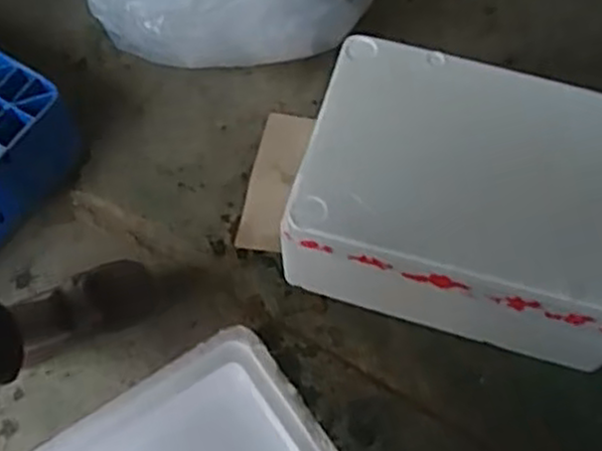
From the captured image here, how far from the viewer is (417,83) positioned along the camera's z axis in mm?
947

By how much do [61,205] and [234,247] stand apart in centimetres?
28.8

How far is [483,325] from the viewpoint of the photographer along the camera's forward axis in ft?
3.338

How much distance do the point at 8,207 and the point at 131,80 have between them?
10.84 inches

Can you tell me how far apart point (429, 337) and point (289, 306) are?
0.200 metres

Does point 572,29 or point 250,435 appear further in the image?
point 572,29

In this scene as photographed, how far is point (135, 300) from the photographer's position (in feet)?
3.212

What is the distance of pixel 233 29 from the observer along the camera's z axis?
103.3 centimetres

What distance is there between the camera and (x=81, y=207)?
117.4 centimetres

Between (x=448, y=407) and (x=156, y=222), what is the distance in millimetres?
502

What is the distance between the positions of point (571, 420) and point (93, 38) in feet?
3.194

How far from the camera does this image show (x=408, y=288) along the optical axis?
1059 millimetres

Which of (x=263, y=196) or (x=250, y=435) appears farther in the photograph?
(x=263, y=196)

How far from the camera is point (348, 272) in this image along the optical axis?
3.514ft

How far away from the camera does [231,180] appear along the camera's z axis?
1163 millimetres

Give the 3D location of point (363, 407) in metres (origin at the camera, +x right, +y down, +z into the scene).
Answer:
(0.082, 0.242, 0.999)

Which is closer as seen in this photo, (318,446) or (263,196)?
(318,446)

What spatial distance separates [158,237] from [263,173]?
18.3 cm

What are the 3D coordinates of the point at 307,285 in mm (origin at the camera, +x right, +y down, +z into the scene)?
(10, 85, 1072)

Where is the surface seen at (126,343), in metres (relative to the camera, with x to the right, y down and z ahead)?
(-0.241, 0.163, 1.069)

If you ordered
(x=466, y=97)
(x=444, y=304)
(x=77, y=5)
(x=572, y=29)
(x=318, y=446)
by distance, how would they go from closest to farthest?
(x=318, y=446) → (x=466, y=97) → (x=444, y=304) → (x=572, y=29) → (x=77, y=5)

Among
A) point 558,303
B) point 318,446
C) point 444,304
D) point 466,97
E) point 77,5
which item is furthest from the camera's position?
point 77,5

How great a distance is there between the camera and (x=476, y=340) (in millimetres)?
1012
